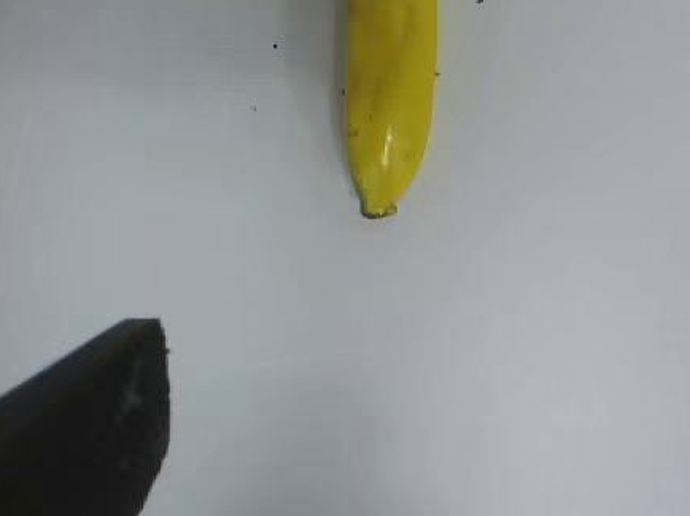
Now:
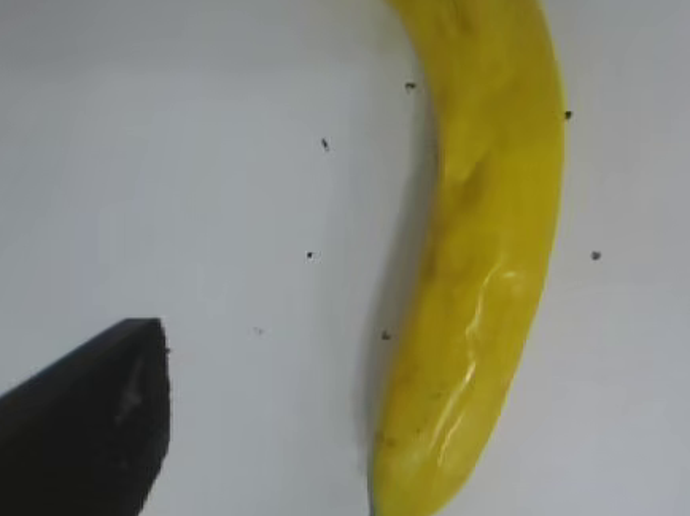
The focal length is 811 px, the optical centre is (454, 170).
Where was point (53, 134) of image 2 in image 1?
[75, 5]
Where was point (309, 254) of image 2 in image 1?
[274, 46]
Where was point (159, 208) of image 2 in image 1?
[161, 40]
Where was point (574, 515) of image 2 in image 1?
[520, 192]
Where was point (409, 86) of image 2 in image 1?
out of view
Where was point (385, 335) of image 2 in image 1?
[343, 90]
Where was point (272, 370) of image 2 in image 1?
[271, 138]
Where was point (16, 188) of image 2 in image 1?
[59, 50]
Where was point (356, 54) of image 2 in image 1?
out of view
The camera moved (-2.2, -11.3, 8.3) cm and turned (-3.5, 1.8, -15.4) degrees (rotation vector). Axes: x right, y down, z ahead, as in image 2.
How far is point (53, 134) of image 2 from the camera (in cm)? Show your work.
In image 1: (75, 5)
Lens distortion: small
Without the rotation = (75, 5) rotated by (3.5, -1.8, 15.4) degrees = (103, -152)
Parallax in y = -152 - 134 = -286 px
Pixels from centre = -152 - 170 = -322 px
Depth = (focal length · move down - pixels from centre · move ahead) / parallax = (811 · (-11.3) - (-322) · 8.3) / (-286) = (-9164.3 - (-2672.6)) / (-286) = -6491.7 / (-286) = 22.7 cm
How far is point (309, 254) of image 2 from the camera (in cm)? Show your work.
In image 1: (274, 46)
Lens distortion: small
Without the rotation = (274, 46) rotated by (3.5, -1.8, 15.4) degrees = (292, -54)
Parallax in y = -54 - 254 = -308 px
Pixels from centre = -54 - 170 = -224 px
Depth = (focal length · move down - pixels from centre · move ahead) / parallax = (811 · (-11.3) - (-224) · 8.3) / (-308) = (-9164.3 - (-1859.2)) / (-308) = -7305.1 / (-308) = 23.7 cm
